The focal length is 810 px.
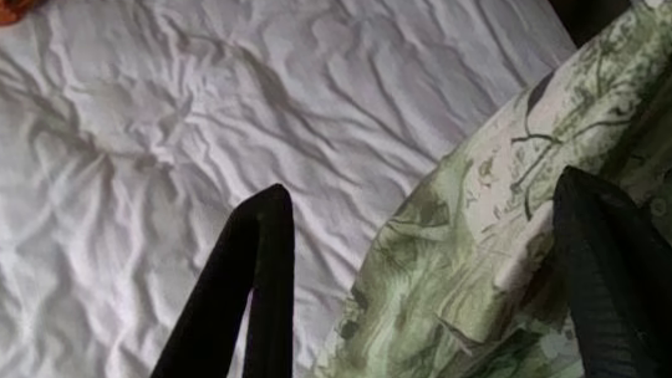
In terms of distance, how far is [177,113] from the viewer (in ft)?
3.057

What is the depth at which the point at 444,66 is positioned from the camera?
1.067 meters

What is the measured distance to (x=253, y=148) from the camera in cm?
91.6

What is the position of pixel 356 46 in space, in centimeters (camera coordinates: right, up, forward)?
(2.7, 18.4, 105.3)

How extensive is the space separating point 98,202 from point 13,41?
24.8 centimetres

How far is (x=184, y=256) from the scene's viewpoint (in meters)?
0.816

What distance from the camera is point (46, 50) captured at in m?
0.944

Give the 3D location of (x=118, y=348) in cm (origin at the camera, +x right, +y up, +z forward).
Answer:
(-20.4, -15.1, 74.7)

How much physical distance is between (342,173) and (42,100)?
13.54 inches

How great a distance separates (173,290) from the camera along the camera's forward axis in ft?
2.594

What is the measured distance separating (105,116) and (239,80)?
0.165 meters

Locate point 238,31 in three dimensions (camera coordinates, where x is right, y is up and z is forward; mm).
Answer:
(-123, 198, 1028)

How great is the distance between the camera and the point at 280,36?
1036 mm

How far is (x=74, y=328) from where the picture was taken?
2.455 ft

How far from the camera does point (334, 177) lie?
0.919m

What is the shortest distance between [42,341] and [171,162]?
24.7 cm
